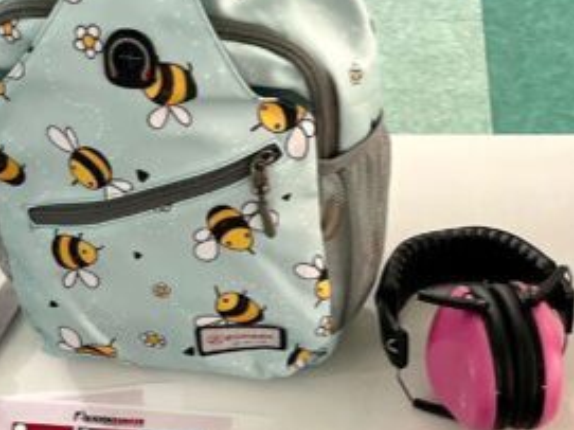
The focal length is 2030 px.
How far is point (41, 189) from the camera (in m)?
1.332
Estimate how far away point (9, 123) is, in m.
1.301
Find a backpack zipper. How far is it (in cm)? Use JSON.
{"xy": [168, 195], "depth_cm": 131.1}
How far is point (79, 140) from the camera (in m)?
1.296
